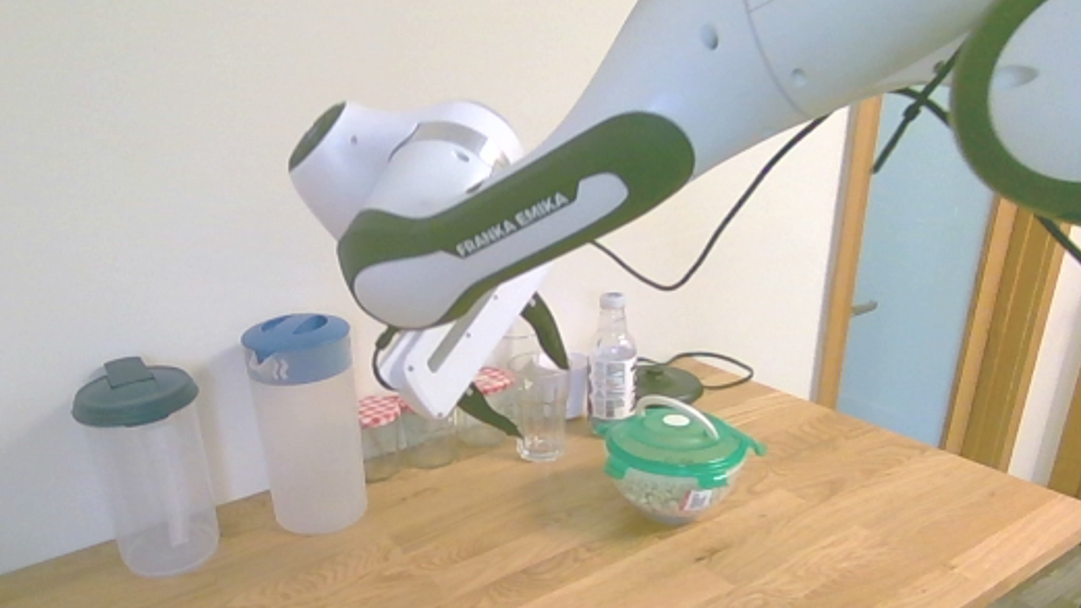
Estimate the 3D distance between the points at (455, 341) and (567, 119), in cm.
30.3
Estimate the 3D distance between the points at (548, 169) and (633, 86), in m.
0.060
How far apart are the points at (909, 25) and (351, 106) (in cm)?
38.1
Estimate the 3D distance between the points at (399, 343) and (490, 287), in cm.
19.7
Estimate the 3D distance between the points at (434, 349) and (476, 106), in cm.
21.7
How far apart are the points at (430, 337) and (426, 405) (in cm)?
6.2
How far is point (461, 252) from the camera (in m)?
0.514
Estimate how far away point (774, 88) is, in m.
0.411
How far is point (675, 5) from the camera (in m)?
0.420
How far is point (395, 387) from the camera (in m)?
0.739
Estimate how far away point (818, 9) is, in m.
0.377
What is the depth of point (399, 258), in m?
0.532
